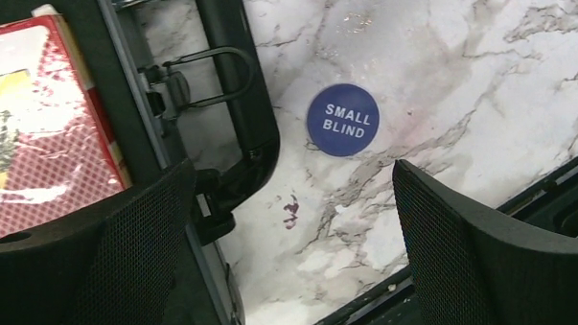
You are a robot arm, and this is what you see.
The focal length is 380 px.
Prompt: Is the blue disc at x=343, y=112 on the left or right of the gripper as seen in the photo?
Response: right

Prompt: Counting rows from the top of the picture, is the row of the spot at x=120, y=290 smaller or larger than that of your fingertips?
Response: larger

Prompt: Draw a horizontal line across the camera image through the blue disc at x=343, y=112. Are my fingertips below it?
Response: yes

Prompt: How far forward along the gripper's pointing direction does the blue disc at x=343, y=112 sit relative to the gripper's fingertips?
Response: 7.8 cm

